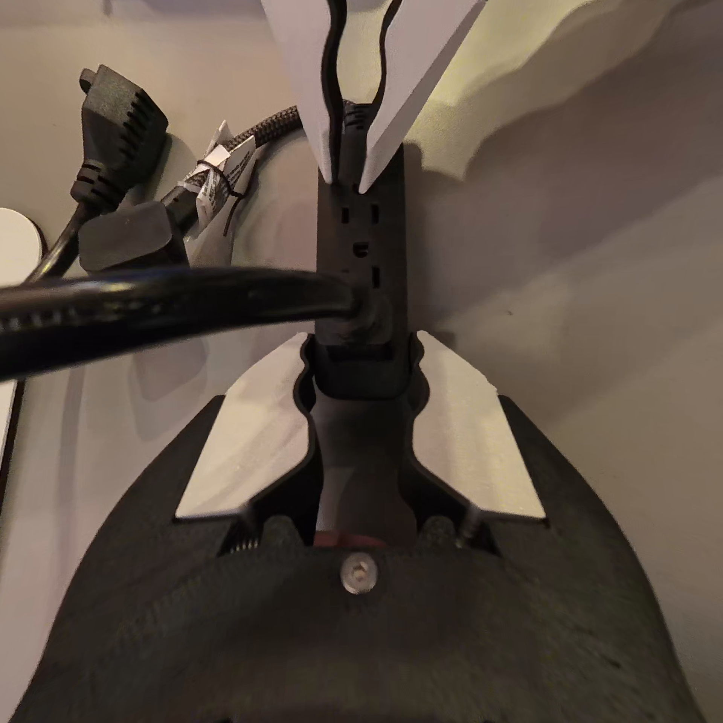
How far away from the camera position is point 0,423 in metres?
0.15

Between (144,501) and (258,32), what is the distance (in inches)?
9.77

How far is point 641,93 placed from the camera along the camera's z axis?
15.5cm

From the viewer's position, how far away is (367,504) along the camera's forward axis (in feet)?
0.45

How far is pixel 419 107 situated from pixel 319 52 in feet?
0.12

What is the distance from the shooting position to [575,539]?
5.7cm

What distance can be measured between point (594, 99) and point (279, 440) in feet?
0.74

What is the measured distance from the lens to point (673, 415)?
0.13 m

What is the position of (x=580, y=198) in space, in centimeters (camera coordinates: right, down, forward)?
(10.8, -8.1, 15.0)

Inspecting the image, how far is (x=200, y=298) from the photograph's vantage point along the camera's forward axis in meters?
0.04

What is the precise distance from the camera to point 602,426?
0.441ft

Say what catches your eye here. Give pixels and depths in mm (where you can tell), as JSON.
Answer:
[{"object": "flat black plug", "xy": [125, 238], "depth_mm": 117}, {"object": "thick black cord", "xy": [156, 309]}, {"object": "black power strip", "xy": [362, 242], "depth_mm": 129}, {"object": "loose black connector", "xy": [117, 133], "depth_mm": 143}, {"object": "pale table", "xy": [567, 352], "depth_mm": 140}]

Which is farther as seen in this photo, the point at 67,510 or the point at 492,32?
the point at 492,32

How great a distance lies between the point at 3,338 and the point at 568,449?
169mm

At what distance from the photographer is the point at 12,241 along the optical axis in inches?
6.39

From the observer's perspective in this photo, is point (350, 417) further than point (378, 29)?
No

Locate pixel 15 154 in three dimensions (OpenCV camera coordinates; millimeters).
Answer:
(-199, -119, 175)

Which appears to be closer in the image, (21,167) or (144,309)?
(144,309)
